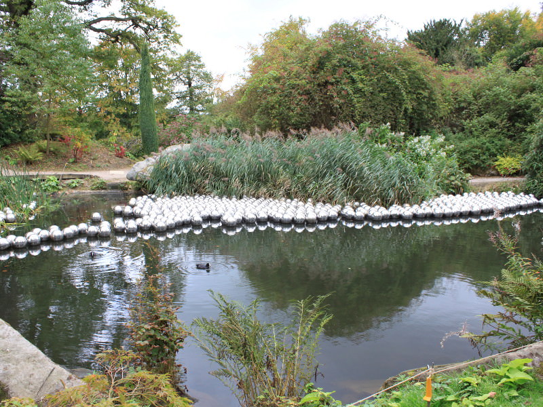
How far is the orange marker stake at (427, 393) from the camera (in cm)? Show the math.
Edges: (430, 376), (426, 406)
Real size ≈ 12.1 cm
Apparent size = √((430 - 426)² + (406 - 376)²) = 30 px
Focal length ≈ 410 px
Distance = focal length × real size / apparent size = 410 × 12.1 / 30 = 165.4 cm
